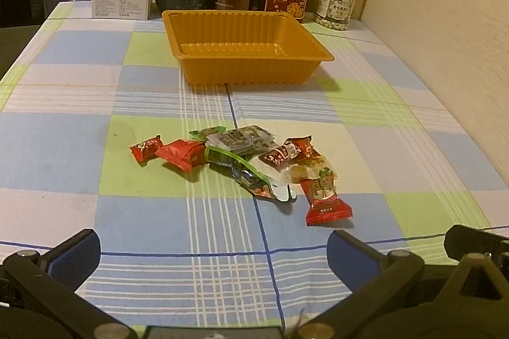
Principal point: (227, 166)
Q1. camera frame is x right, y forward, z up. where is the red packet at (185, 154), in centimeters?
A1. -3.3, 40.2, -0.7

